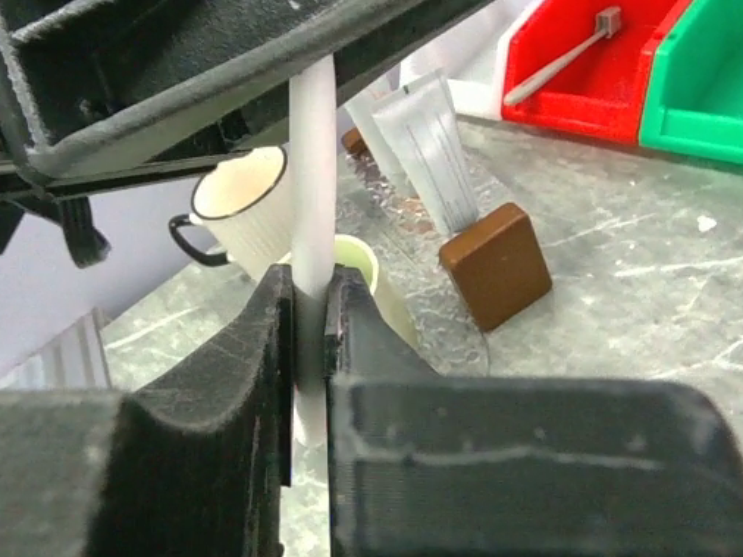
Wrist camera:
forward gripper travel left to the white cup at pixel [244, 194] (inches): 10.5
required lateral move for the white cup at pixel [244, 194]: left
